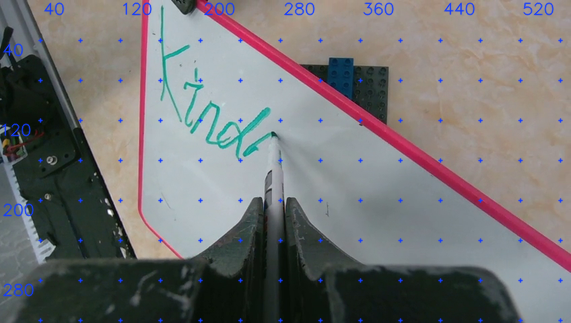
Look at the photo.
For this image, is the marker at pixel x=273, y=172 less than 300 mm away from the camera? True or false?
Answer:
true
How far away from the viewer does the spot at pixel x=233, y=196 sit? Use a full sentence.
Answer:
Relative to the camera, the spot at pixel x=233, y=196 sits at a depth of 244 mm.
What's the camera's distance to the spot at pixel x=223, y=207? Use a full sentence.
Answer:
In camera coordinates, the spot at pixel x=223, y=207 has a depth of 259 mm.
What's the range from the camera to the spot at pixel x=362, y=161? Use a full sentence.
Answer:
The camera sees the spot at pixel x=362, y=161 at a depth of 161 mm.
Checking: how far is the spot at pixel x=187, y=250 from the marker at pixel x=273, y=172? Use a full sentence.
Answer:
The vector from the spot at pixel x=187, y=250 to the marker at pixel x=273, y=172 has a length of 234 mm.
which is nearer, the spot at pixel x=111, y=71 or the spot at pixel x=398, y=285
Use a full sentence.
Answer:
In the comparison between the spot at pixel x=111, y=71 and the spot at pixel x=398, y=285, the closer to the camera is the spot at pixel x=398, y=285.
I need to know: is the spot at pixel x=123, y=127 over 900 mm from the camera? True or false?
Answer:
false
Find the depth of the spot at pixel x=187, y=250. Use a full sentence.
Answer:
The depth of the spot at pixel x=187, y=250 is 339 mm.
